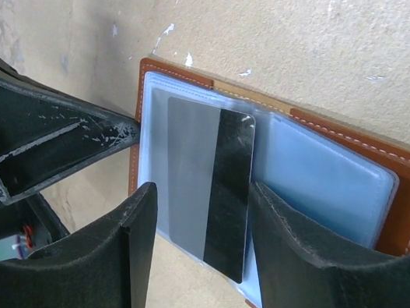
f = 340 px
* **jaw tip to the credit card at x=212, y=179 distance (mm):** 15
